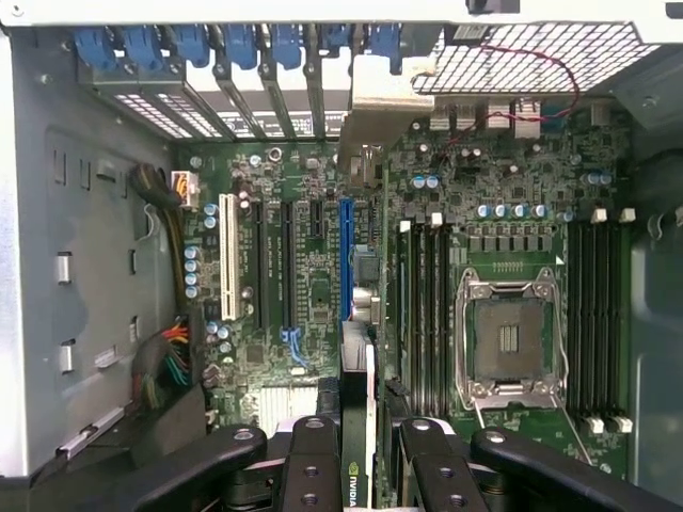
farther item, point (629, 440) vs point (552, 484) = Point (629, 440)
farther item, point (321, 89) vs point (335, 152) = Point (335, 152)
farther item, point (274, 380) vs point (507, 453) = Point (274, 380)
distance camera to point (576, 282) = 29.9 cm
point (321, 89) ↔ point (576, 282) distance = 22.5 cm
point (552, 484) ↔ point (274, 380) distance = 23.8 cm
